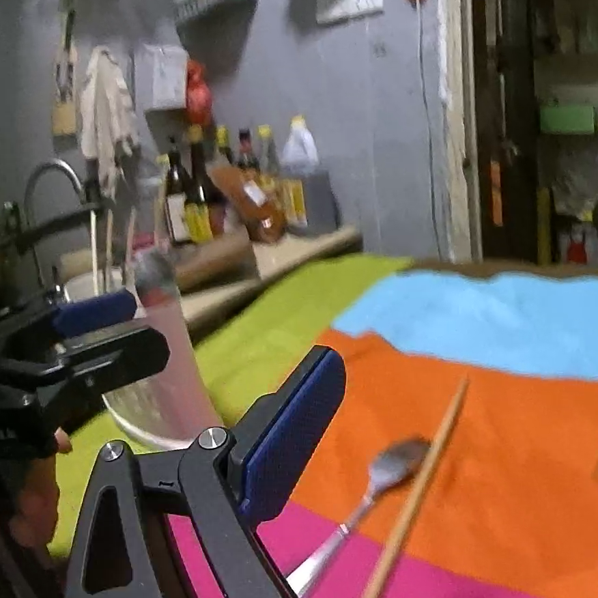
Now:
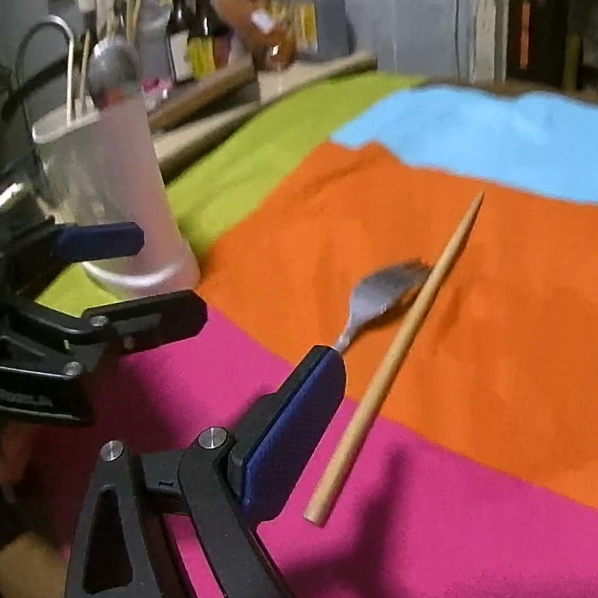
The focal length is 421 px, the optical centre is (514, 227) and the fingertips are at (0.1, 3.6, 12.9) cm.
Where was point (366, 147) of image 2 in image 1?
[365, 335]
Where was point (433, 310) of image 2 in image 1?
[436, 475]
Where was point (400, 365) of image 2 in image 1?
[415, 517]
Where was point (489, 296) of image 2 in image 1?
[480, 461]
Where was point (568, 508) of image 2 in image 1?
out of view
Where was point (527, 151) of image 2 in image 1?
[503, 334]
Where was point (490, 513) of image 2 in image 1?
out of view
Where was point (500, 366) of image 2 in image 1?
[493, 513]
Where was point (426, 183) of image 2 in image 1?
[421, 370]
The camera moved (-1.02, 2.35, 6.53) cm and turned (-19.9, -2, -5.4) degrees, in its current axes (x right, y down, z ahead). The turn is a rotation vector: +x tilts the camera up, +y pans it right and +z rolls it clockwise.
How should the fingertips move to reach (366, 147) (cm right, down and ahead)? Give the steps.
In image 1: (365, 335)
Lens distortion: too large to triangulate
Depth ≈ 33.3 cm
Right of the camera ≈ -12.4 cm
Down from the camera ≈ -6.8 cm
From the fingertips = (right, down, depth) - fingertips = (-12.4, -6.8, 33.3) - (0.1, 3.6, 12.9) = (-12.5, -10.4, 20.4) cm
Would the fingertips close on that exact spot? no
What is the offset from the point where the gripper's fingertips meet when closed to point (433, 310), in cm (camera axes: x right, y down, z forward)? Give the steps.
In image 1: (436, 475)
Lens distortion: too large to triangulate
Depth ≈ 21.0 cm
Right of the camera ≈ -4.1 cm
Down from the camera ≈ 4.3 cm
From the fingertips = (right, down, depth) - fingertips = (-4.1, 4.3, 21.0) - (0.1, 3.6, 12.9) = (-4.2, 0.7, 8.1) cm
Would the fingertips close on that exact spot? no
